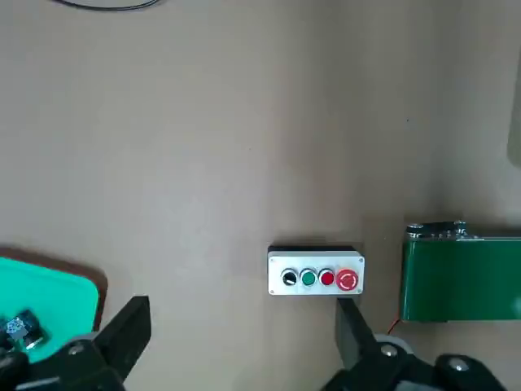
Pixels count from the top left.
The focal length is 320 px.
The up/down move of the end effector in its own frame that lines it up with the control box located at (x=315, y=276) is 13.3 centimeters down.
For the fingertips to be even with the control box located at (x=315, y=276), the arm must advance 38.5 centimeters.
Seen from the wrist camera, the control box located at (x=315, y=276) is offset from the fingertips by 9.5 centimeters to the right.
